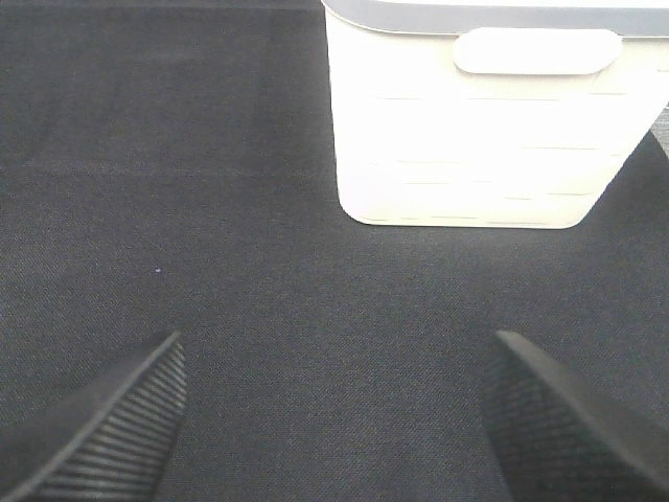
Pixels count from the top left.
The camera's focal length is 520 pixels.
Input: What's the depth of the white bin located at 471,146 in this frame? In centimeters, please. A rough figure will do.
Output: Close to 36 cm.
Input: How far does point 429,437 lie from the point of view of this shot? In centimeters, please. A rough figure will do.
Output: 34 cm, roughly.
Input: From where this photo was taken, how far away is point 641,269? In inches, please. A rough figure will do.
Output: Maybe 17 in.
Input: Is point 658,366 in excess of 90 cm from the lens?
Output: No
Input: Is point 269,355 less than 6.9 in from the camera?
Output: No
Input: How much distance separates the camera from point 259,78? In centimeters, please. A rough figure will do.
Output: About 58 cm from the camera.
